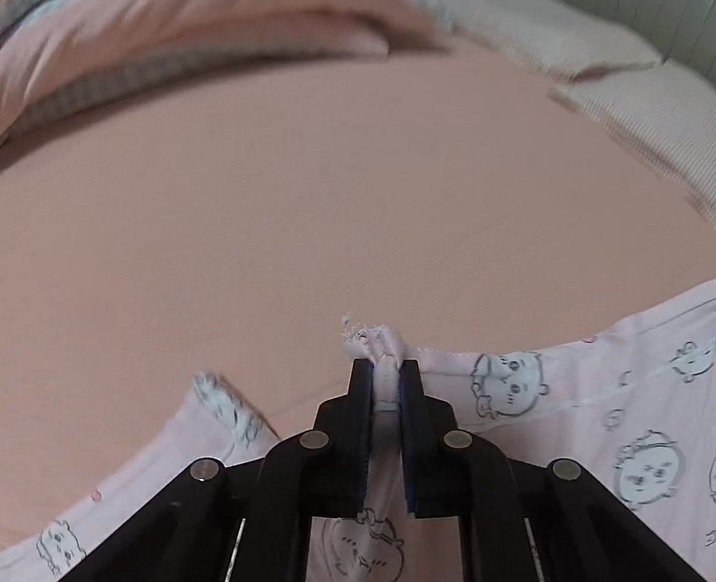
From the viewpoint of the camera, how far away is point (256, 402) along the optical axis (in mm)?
172

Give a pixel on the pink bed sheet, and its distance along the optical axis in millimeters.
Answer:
(331,205), 245 millimeters

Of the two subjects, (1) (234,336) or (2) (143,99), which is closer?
(1) (234,336)

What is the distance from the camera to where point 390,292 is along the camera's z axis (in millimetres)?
207

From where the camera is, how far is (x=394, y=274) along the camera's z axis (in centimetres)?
21.4

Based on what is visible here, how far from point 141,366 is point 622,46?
82.6cm

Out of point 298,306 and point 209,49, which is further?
point 209,49

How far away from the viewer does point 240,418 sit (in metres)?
0.16

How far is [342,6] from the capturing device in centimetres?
33.9

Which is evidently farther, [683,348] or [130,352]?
[130,352]

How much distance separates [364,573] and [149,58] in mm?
540

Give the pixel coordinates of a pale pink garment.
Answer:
(649, 431)

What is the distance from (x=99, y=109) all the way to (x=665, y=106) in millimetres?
814

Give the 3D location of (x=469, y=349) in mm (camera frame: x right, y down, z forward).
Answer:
(61, 33, 188)

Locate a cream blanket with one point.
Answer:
(707,159)

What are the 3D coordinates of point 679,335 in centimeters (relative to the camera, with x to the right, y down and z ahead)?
(17.7, 2.8, 13.6)

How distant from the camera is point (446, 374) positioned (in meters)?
0.15

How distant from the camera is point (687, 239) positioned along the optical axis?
239 mm

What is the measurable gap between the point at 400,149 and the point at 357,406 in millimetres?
240

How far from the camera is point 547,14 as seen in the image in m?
0.47
